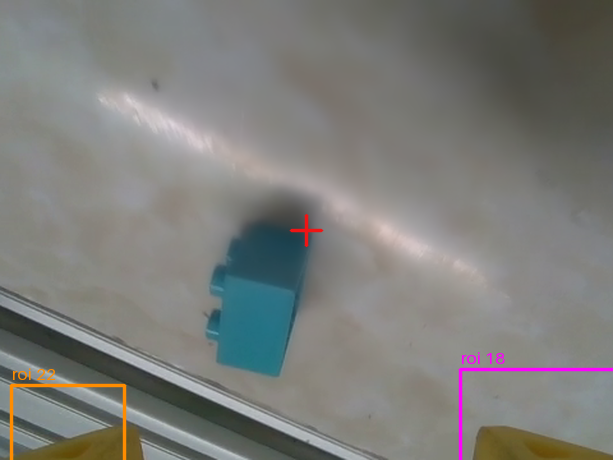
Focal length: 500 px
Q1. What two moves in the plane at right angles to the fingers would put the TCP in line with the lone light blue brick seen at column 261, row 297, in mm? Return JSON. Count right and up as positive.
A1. {"right_mm": -12, "up_mm": 6}

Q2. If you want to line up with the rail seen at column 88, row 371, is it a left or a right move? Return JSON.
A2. {"value": "left"}

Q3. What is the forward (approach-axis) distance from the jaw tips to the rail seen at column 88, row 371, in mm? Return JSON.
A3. {"value_mm": 102}

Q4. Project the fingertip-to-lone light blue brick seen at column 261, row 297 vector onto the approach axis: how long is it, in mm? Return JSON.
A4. {"value_mm": 46}

